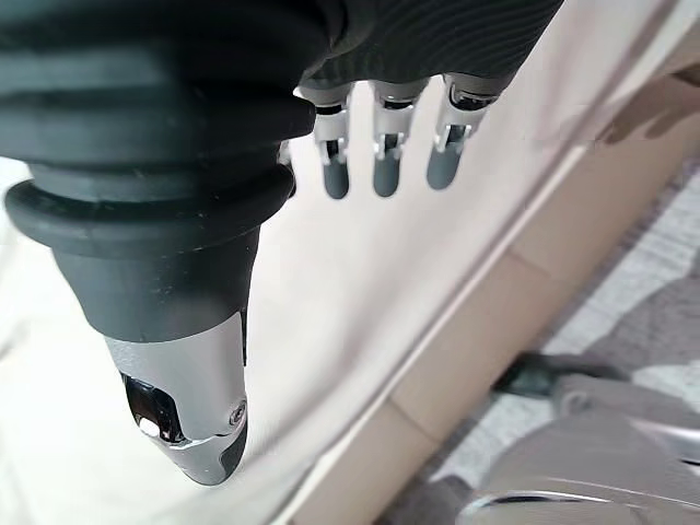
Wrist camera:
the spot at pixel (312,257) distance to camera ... 258 millimeters
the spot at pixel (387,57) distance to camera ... 95 millimeters
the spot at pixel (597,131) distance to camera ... 322 millimeters
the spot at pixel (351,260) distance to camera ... 260 millimeters
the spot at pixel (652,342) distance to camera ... 506 millimeters
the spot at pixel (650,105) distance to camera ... 326 millimeters
